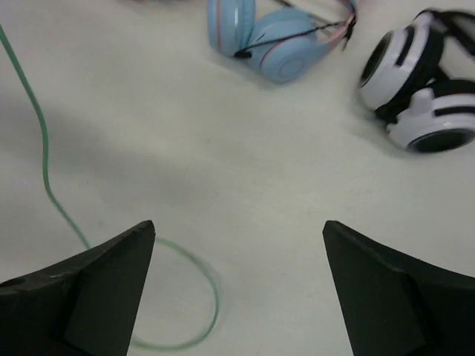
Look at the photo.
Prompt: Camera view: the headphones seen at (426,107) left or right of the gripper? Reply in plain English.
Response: The answer is right.

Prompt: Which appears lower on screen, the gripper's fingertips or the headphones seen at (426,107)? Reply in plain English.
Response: The gripper's fingertips are lower in the image.

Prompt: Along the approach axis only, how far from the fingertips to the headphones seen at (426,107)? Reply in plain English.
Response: 0.164 metres more.

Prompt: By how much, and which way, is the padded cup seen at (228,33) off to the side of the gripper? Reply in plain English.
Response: 0.010 metres left, roughly.

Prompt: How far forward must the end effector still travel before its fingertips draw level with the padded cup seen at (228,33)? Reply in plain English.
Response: Around 0.261 metres to go.

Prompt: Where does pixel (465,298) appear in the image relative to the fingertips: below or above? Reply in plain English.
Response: In the image, pixel (465,298) is below the fingertips.

